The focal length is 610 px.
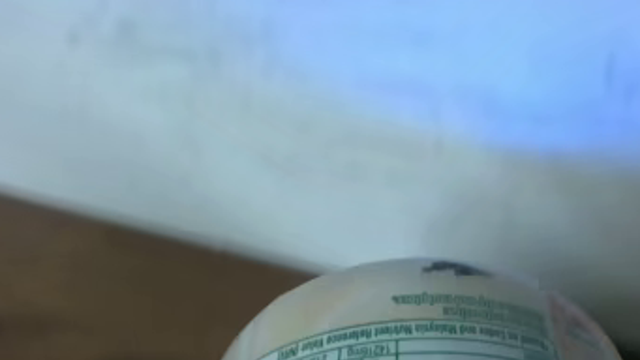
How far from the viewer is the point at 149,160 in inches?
13.04

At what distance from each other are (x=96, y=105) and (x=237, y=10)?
0.384 ft

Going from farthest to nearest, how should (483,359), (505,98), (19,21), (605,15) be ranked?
1. (19,21)
2. (505,98)
3. (605,15)
4. (483,359)

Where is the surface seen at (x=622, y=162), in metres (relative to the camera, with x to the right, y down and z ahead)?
(0.106, -0.006, 0.201)

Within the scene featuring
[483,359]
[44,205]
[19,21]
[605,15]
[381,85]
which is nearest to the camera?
[483,359]

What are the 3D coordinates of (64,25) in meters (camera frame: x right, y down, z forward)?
(-0.106, -0.065, 0.279)

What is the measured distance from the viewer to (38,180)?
1.334ft

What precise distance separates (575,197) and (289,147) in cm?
12.3

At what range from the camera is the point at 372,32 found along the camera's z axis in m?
0.209

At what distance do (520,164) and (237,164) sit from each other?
0.137 m

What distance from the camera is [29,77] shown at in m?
0.321

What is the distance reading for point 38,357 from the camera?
0.353m

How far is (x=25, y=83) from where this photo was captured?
32.7 cm

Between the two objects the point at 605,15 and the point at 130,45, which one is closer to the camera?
the point at 605,15

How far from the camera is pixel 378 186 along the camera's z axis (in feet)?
0.875

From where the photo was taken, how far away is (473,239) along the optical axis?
0.265 meters

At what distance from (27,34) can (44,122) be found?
0.212ft

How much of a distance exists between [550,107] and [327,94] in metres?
0.086

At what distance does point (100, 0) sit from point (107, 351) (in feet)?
0.620

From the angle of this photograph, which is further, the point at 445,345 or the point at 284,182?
the point at 284,182

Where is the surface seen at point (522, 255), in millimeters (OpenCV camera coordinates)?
(90, 34, 259)

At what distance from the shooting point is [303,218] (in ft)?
1.015

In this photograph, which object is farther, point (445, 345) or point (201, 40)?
point (201, 40)
